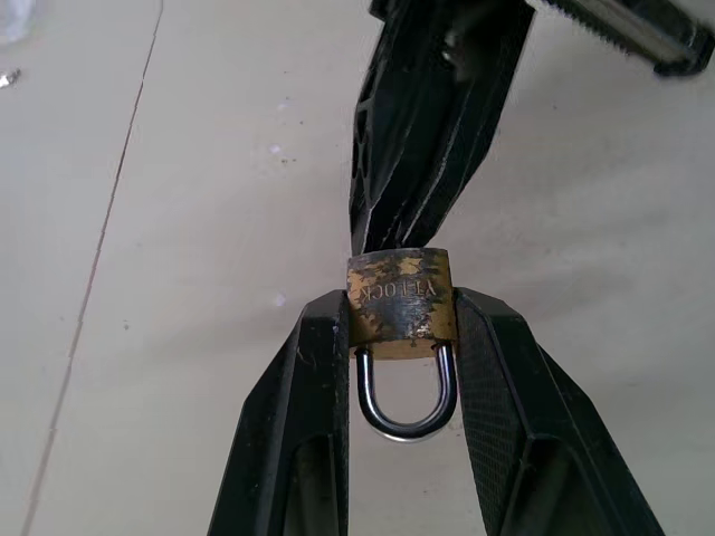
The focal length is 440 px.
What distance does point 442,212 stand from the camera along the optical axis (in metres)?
0.101

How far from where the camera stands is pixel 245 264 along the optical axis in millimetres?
198

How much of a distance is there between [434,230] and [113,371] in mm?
160

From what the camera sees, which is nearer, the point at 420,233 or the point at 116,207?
the point at 420,233

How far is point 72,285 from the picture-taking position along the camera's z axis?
220 mm

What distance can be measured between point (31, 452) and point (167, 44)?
0.910 ft

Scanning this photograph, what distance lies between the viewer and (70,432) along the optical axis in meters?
0.180

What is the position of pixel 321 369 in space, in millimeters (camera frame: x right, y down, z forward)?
(-6, 16, 69)

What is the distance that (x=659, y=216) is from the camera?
0.162m

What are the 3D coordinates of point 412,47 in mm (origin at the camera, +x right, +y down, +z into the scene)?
(12, -48, 95)

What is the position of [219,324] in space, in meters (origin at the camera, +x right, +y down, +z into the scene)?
(-0.058, 0.023, 0.186)

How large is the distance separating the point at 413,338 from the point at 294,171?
0.151 m

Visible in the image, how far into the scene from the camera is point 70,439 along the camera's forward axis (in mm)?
178

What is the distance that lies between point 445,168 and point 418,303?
0.031 m

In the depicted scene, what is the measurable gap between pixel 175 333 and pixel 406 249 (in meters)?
0.133

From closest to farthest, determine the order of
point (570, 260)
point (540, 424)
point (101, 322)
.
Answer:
point (540, 424) → point (570, 260) → point (101, 322)

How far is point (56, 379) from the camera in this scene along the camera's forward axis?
195 millimetres

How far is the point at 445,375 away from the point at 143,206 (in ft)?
0.674

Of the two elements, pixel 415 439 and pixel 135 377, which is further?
pixel 135 377

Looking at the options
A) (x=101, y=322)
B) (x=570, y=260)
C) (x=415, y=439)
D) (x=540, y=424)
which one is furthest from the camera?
(x=101, y=322)

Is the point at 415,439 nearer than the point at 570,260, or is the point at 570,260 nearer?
the point at 415,439

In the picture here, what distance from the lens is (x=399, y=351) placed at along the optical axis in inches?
3.81

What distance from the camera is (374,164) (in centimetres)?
10.0
